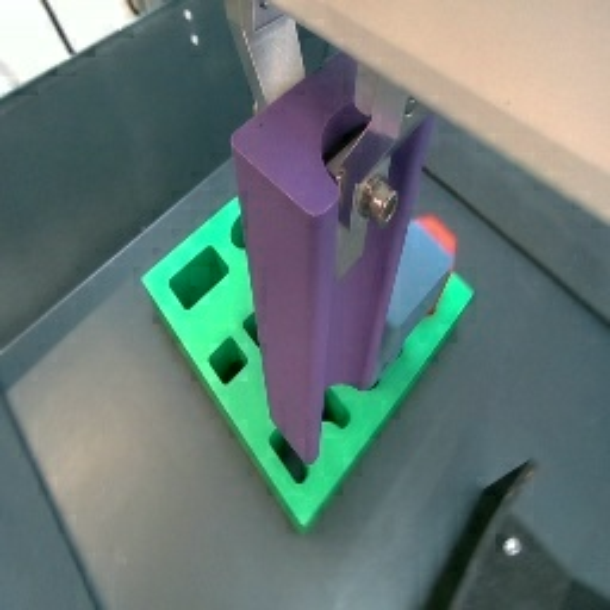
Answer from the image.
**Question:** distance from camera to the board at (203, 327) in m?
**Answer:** 0.339m.

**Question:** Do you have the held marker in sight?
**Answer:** No.

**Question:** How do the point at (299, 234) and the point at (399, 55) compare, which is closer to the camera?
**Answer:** The point at (399, 55).

